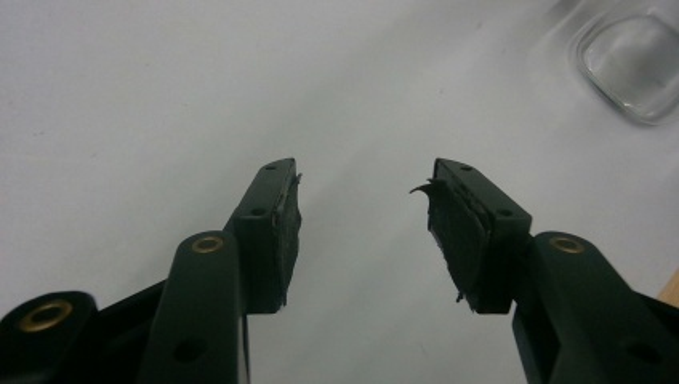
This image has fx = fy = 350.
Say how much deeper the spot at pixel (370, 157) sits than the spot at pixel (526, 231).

Approx. 4.8 inches

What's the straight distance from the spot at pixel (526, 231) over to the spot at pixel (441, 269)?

Approx. 4.5 inches

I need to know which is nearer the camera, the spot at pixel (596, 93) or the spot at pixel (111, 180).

The spot at pixel (111, 180)

